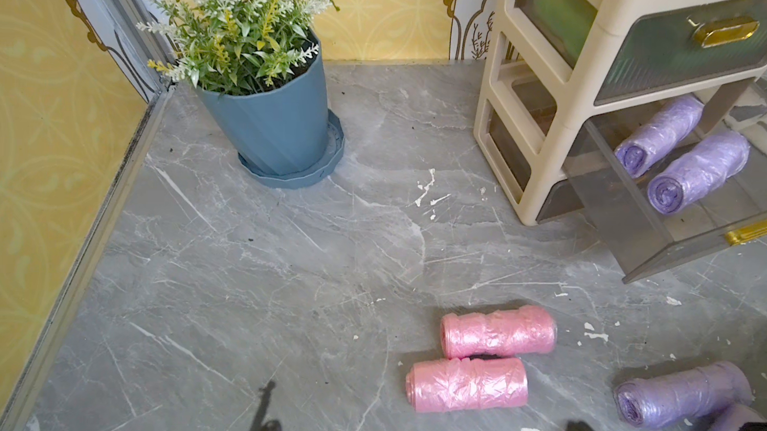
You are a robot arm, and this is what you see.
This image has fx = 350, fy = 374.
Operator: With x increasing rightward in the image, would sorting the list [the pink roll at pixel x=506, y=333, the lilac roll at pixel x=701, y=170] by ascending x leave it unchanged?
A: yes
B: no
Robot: A
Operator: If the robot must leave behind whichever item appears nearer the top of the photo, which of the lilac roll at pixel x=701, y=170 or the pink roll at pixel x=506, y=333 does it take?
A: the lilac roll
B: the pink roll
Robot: B
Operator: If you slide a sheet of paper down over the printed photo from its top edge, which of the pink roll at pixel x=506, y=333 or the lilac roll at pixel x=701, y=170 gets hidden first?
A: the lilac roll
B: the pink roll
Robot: A
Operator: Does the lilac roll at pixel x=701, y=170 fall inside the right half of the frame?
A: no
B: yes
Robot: B
